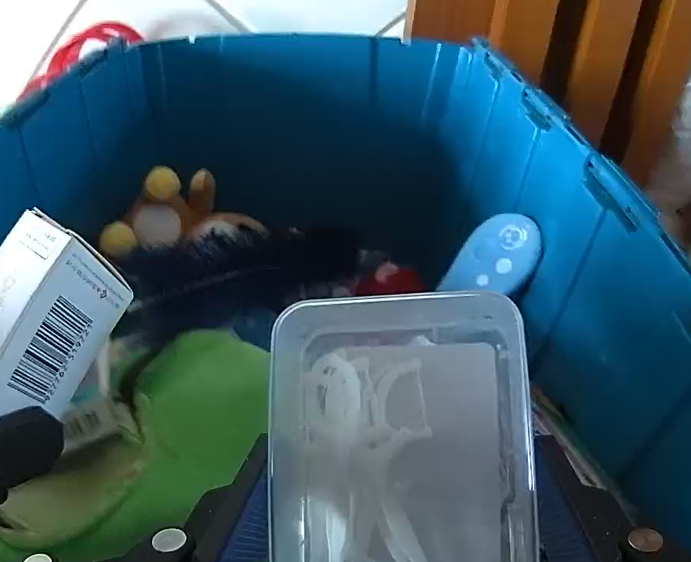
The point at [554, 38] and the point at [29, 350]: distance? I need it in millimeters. 769 mm.
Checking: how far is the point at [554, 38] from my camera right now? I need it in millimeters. 631 mm.
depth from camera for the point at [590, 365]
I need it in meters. 0.218 m.
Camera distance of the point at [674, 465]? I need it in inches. 5.7 in.
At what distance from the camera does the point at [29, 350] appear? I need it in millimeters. 102 mm.
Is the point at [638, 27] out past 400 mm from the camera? Yes.
